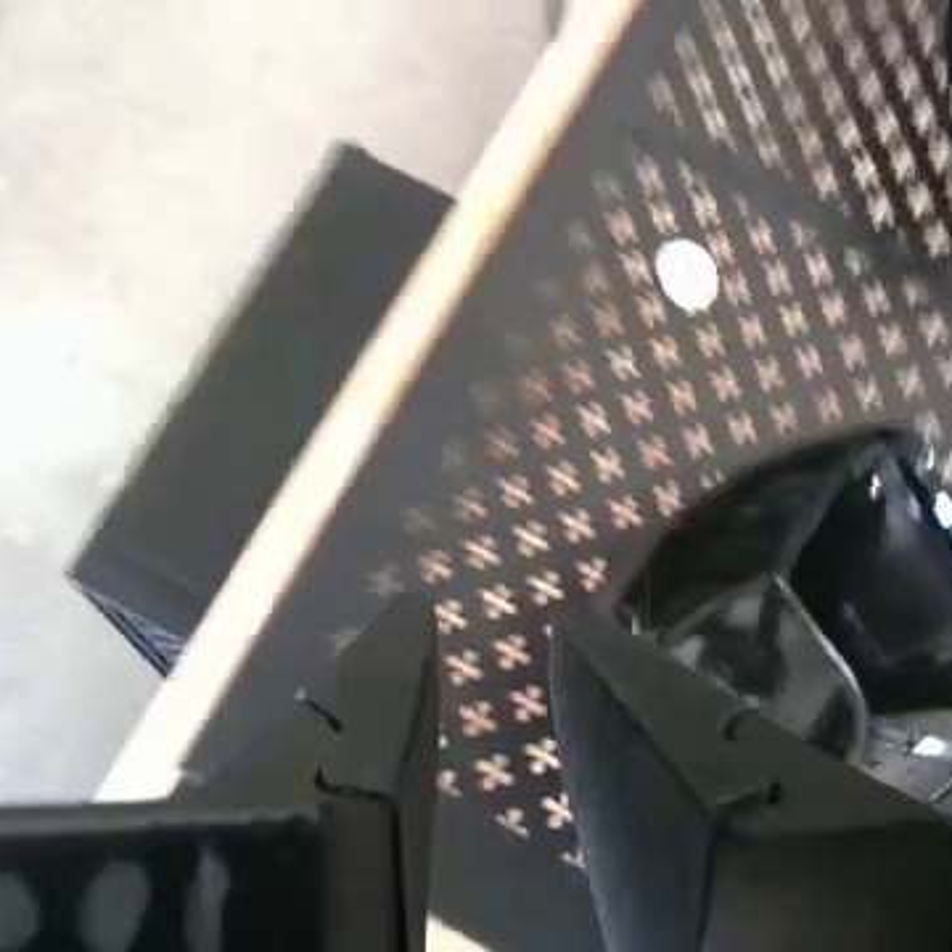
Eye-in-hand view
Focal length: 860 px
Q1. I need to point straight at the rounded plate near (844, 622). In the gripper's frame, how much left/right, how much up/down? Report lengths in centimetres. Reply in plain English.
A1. The alignment correction needed for the rounded plate near (844, 622) in gripper coordinates is 6.9cm to the right and 2.5cm down.

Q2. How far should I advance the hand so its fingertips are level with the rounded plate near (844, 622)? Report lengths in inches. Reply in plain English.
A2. The fingertips would come level with the rounded plate near (844, 622) after a forward move of 1.8in.

